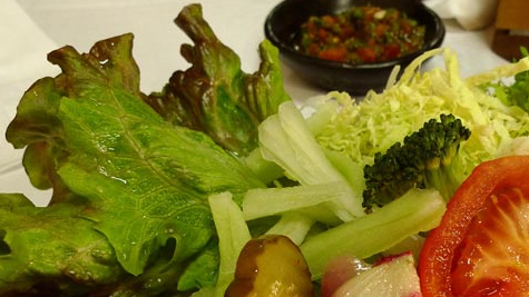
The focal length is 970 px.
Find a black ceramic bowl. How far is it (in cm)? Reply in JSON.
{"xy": [338, 3], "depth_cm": 54.2}
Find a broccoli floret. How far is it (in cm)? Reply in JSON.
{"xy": [418, 162], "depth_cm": 28.6}
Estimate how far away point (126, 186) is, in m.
0.289
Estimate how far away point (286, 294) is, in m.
0.259
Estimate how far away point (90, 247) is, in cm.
27.5
